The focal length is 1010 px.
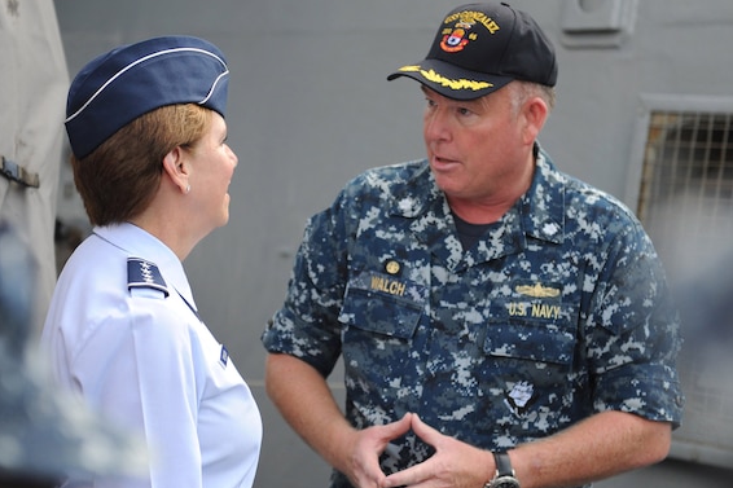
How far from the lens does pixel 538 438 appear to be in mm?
2022

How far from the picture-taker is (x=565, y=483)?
6.48 feet

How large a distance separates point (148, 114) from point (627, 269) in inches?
39.4

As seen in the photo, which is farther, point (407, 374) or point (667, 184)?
point (667, 184)

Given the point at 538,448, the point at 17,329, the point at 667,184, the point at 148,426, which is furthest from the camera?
the point at 667,184

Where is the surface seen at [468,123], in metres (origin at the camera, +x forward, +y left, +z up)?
(2.09, -0.21, 0.25)

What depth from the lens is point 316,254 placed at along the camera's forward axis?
219 centimetres

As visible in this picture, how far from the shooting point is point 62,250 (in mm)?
3724

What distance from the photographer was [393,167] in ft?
7.53

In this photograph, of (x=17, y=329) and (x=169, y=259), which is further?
(x=169, y=259)

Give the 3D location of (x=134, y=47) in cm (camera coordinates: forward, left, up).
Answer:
(163, 37, 32)

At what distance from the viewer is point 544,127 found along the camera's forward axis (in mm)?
2976

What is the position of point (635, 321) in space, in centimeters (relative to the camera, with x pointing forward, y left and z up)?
(198, -52, -15)

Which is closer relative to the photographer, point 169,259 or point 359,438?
point 169,259

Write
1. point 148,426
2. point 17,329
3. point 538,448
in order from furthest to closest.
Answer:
point 538,448, point 148,426, point 17,329

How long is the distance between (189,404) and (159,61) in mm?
550

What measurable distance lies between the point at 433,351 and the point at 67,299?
84 cm

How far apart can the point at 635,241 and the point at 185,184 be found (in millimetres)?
954

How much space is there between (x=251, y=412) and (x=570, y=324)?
0.75 metres

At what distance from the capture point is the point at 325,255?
2183mm

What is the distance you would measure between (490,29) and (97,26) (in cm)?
214

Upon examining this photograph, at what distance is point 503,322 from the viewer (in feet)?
6.71

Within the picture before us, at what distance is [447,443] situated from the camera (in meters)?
1.92
